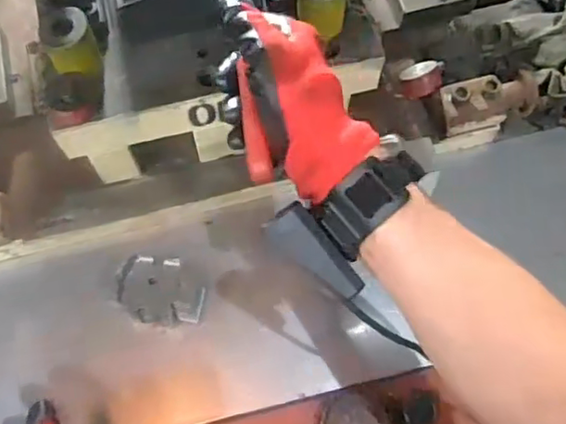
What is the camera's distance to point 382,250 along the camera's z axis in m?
0.37

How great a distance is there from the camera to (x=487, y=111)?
0.59 m

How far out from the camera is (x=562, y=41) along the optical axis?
2.061ft

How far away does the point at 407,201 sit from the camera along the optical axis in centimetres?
36.2

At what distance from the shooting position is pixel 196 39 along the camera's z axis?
1.718 ft

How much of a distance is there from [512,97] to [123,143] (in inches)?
14.62

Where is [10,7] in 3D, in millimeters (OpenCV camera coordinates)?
(-315, -234, 679)

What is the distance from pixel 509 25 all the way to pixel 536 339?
439 mm

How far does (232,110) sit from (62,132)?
0.17m

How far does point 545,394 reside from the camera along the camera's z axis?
0.32 meters

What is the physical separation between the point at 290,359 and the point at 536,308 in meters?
0.26

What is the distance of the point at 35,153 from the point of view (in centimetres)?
59.5

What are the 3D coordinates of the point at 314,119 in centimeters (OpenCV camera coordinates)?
(1.8, -5.5, 36.6)

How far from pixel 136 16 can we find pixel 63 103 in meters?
0.11

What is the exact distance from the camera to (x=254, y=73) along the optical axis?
38.0 centimetres

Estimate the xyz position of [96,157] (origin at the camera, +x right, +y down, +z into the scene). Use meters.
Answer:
(-0.171, -0.049, 0.541)

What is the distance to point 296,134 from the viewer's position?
369 millimetres

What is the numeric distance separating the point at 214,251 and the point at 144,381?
13.8 cm
